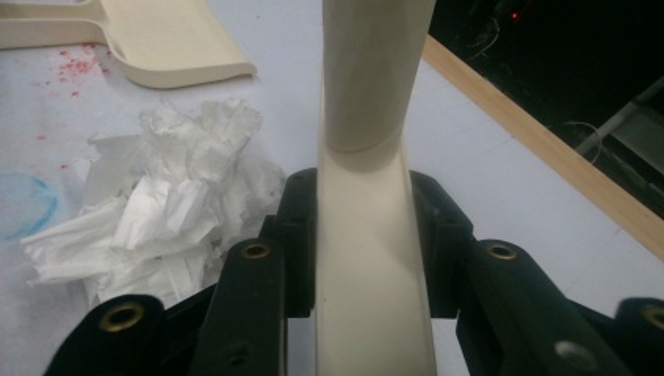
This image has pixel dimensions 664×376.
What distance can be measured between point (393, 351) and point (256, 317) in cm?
3.3

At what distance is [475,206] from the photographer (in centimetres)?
26.9

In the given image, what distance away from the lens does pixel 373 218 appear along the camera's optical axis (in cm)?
9.0

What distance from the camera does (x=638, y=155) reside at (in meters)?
1.280

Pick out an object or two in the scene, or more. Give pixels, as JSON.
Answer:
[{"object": "paper", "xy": [163, 206]}]

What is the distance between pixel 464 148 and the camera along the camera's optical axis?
311 mm

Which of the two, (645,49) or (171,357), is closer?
(171,357)

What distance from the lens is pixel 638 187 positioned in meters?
1.405

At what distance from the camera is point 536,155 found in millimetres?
333

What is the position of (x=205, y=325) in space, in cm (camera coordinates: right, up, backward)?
(-2.0, -2.2, -5.3)

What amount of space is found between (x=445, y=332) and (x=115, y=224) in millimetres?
187

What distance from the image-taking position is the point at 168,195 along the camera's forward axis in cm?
17.0

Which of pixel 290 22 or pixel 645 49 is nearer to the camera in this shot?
pixel 290 22

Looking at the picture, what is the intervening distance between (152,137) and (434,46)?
16.22 inches

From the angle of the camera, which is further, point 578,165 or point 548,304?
point 578,165

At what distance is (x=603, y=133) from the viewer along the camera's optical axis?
4.299ft

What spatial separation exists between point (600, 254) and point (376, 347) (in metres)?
0.285

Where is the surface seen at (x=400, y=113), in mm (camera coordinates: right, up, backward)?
(19, 20, -93)
